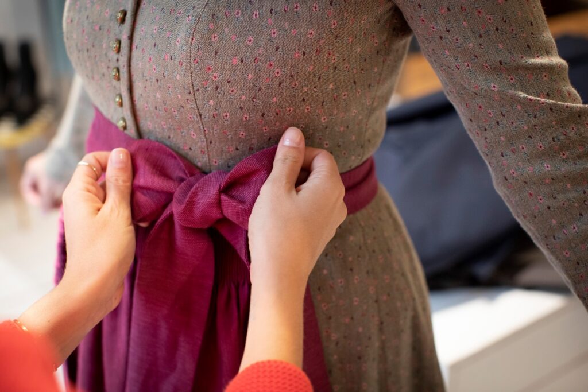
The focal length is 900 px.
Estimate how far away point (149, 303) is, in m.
0.921
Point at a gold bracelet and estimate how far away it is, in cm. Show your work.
Pixel: (27, 332)
Endpoints: (15, 318), (56, 371)
Size in pixels = √((56 - 15)² + (371 - 318)²) = 67 px
Real size ≈ 5.8 cm
Depth = focal length · real size / size in pixels = 900 · 5.8 / 67 = 77.9 cm
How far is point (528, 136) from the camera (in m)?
0.840
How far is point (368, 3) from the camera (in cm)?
84.4
